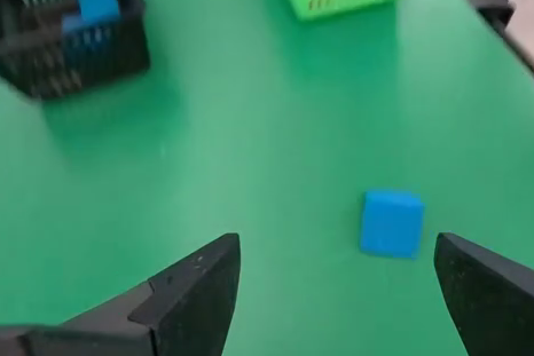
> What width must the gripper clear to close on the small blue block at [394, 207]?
I'd say 1.2 inches.
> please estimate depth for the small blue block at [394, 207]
The camera is 7.8 inches from the small blue block at [394, 207].
